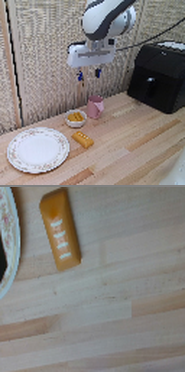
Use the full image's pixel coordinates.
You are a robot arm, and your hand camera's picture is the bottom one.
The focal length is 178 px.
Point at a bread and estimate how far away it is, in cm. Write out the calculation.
Pixel: (60, 229)
Endpoints: (46, 233), (74, 226)
Apparent size = √((74 - 46)² + (233 - 226)²) = 29 px
True size ≈ 5.0 cm
Distance = focal length · true size / apparent size = 178 · 5.0 / 29 = 30.7 cm
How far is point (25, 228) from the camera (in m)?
0.332
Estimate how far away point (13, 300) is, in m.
0.389
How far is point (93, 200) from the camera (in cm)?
31.4
